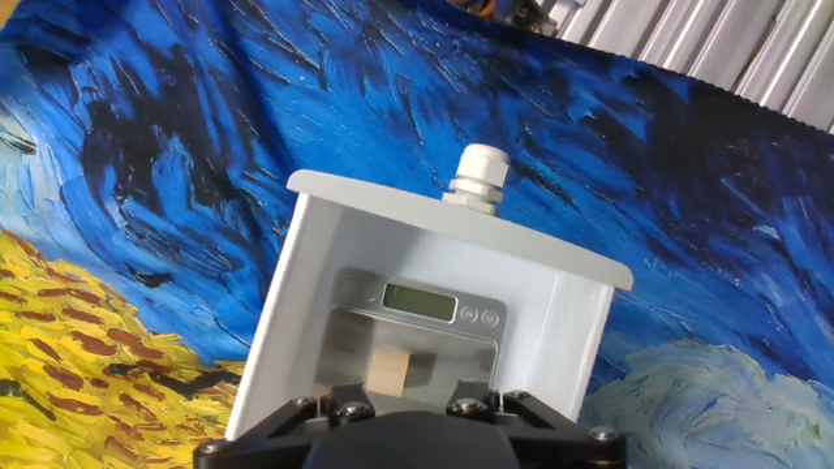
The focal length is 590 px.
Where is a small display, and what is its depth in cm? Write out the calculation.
Position in the image: (424, 304)
Opposite edges: (385, 294), (454, 310)
Size in pixels = √((454 − 385)² + (310 − 294)²) = 71 px
Actual size ≈ 4.1 cm
Depth = focal length × actual size / size in pixels = 590 × 4.1 / 71 = 34.1 cm
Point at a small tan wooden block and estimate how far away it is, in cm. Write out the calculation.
Position in the image: (388, 360)
Opposite edges: (383, 394), (393, 347)
Size in pixels = √((393 − 383)² + (394 − 347)²) = 48 px
Actual size ≈ 2.7 cm
Depth = focal length × actual size / size in pixels = 590 × 2.7 / 48 = 33.2 cm
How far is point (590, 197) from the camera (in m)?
0.460
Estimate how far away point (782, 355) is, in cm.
45.5
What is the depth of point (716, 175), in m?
0.458
